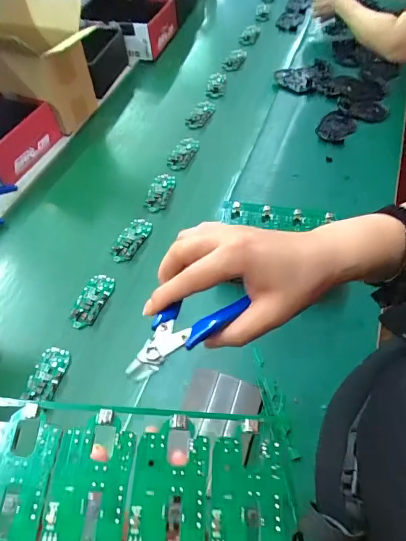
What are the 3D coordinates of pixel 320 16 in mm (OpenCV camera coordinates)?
(284, -615, 959)

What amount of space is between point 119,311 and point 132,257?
0.098 metres

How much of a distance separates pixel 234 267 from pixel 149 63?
2.906 feet

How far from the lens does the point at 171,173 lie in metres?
0.792

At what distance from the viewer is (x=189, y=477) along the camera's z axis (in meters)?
0.248

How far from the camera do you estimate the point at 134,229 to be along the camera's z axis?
2.324 ft

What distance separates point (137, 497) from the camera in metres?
0.239

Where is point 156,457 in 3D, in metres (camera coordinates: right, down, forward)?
(-0.029, 0.119, 0.251)

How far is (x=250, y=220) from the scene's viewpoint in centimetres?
62.0

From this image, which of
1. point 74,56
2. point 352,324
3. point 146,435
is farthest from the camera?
point 74,56

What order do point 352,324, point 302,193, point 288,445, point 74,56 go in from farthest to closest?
point 302,193 > point 74,56 > point 352,324 > point 288,445

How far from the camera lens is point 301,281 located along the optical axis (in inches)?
10.70

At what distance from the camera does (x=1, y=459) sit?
9.48 inches

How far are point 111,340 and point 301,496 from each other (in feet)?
1.105

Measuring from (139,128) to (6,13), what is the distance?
314 mm

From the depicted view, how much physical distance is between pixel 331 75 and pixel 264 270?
0.867m

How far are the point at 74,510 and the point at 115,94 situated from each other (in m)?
0.863

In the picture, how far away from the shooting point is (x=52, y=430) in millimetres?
252

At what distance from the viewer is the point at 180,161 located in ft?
2.619

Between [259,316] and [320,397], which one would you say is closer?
[259,316]

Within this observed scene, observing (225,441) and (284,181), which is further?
(284,181)

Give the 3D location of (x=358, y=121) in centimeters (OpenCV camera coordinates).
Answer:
(34.0, -32.4, 86.2)
